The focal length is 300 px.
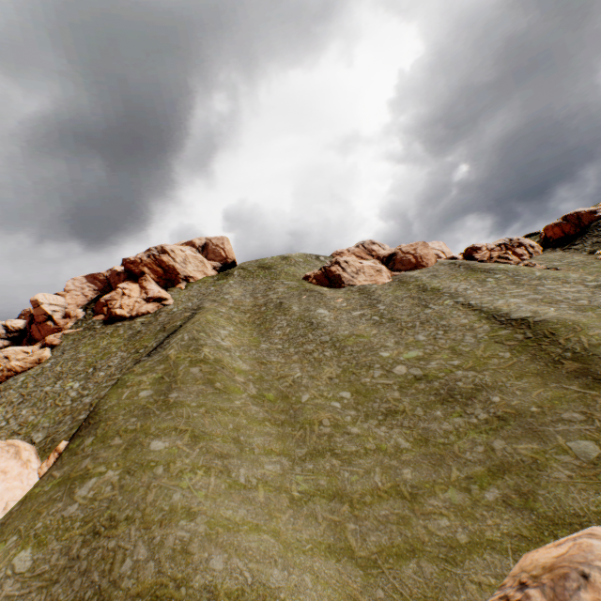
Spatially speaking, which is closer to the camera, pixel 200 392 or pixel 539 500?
pixel 539 500

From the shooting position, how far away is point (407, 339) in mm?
32219

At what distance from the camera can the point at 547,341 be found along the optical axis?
24.2 metres

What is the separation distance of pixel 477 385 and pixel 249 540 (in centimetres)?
1867

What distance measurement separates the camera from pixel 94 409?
81.2 ft

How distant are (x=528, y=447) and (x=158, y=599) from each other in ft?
62.2

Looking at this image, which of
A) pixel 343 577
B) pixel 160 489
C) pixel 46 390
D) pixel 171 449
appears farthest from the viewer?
pixel 46 390

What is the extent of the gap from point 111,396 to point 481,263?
52.4m

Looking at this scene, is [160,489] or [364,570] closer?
[364,570]

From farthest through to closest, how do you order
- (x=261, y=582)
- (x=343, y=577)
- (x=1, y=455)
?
1. (x=1, y=455)
2. (x=343, y=577)
3. (x=261, y=582)

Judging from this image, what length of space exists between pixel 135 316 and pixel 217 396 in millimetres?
40331

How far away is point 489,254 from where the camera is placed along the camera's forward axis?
4988 centimetres

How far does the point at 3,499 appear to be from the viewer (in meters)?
18.6

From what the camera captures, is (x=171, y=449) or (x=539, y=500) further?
(x=171, y=449)

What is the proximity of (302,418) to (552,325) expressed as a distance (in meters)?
22.4

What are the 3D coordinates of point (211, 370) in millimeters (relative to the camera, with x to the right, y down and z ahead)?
(-8513, 6712, 28828)

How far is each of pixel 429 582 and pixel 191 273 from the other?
6789cm

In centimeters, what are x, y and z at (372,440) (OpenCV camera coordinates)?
(486, 950, 2034)

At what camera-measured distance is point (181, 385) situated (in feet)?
87.1

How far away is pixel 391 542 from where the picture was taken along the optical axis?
1379cm

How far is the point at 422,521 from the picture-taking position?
47.5ft

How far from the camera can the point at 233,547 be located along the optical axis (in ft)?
41.6

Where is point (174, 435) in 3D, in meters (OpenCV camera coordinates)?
(-8.55, 9.12, 20.34)
